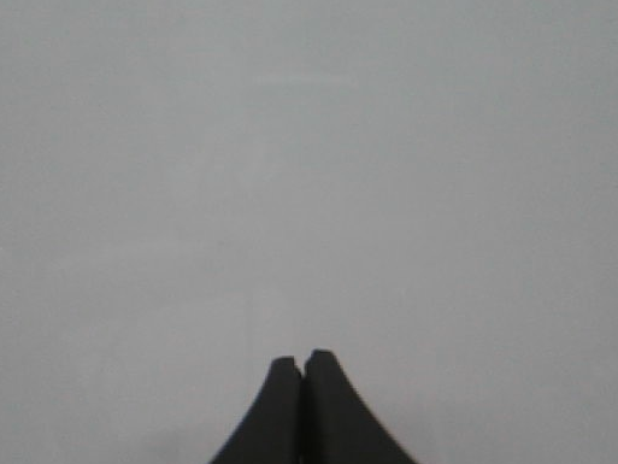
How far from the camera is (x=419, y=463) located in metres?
0.236

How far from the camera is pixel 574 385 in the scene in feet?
0.782

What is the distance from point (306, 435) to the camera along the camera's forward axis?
94mm

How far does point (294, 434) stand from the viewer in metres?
0.084

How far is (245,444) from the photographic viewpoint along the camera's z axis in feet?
0.265

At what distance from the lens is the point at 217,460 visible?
0.077 meters

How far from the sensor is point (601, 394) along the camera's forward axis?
9.36 inches

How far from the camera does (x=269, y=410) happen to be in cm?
9.0
